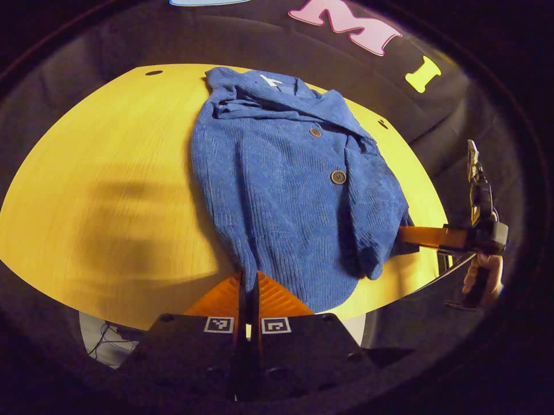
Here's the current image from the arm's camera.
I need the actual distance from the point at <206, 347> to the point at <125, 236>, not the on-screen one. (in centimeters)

about 14.1 centimeters

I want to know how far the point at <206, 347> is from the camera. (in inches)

about 1.8 inches

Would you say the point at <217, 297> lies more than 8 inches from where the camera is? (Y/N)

N

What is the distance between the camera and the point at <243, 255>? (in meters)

about 0.134 meters

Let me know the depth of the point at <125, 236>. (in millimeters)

about 125 millimeters

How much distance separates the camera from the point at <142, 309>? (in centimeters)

about 10.1 centimeters

